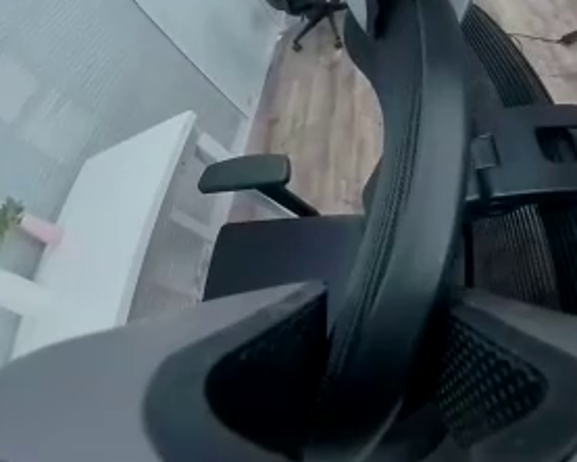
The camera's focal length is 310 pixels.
Q1. Judge whether the point at [219, 98] lies more than 3 m away from the camera.
A1. no

Q2. Tell me how far into the scene the point at [296, 165] sits, measured from the camera.
A2. 1.53 m

Q3. Please estimate how far the point at [219, 98] lies from the point at [296, 165].
A3. 0.61 m

